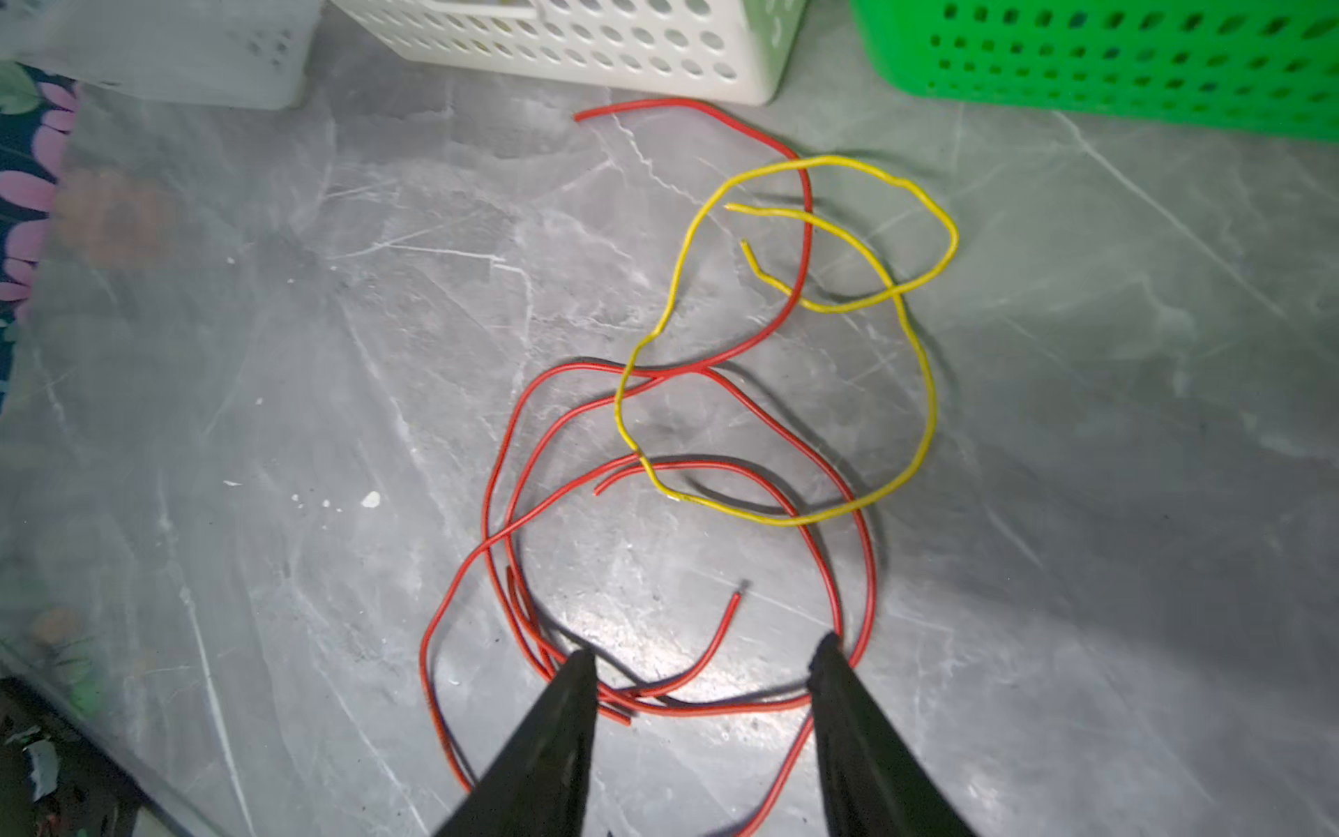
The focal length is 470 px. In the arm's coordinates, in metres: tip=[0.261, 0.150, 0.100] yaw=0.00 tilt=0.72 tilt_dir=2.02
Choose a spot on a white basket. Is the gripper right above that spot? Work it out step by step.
White basket: pixel (681, 47)
Where the gripper would land: (778, 591)
Error right in the picture ≈ -0.025 m
Error up in the picture ≈ 0.191 m
Picture right, in the arm's axes = (cos(yaw), sin(yaw)) = (cos(0.00), sin(0.00)) = (1.000, 0.000)
Picture up, in the arm's axes = (-sin(yaw), cos(yaw)) = (0.000, 1.000)
Move = error right · picture right + error up · picture up = -0.025 · (1.000, 0.000) + 0.191 · (0.000, 1.000) = (-0.025, 0.191) m
Goal = tip + move = (0.261, 0.150) + (-0.025, 0.191) = (0.236, 0.341) m
Length of the move = √((-0.025)² + 0.191²) = 0.193 m
Lined up (within 0.02 m)? 0.193 ≥ 0.02, so no
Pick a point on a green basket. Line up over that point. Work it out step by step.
Green basket: pixel (1229, 62)
Where the gripper would land: (778, 591)
Error right in the picture ≈ 0.126 m
Error up in the picture ≈ 0.135 m
Picture right, in the arm's axes = (cos(yaw), sin(yaw)) = (cos(0.00), sin(0.00)) = (1.000, 0.000)
Picture up, in the arm's axes = (-sin(yaw), cos(yaw)) = (0.000, 1.000)
Move = error right · picture right + error up · picture up = 0.126 · (1.000, 0.000) + 0.135 · (0.000, 1.000) = (0.126, 0.135) m
Goal = tip + move = (0.261, 0.150) + (0.126, 0.135) = (0.387, 0.285) m
Length of the move = √(0.126² + 0.135²) = 0.185 m
Lined up before the move (within 0.02 m)? 0.185 ≥ 0.02, so no
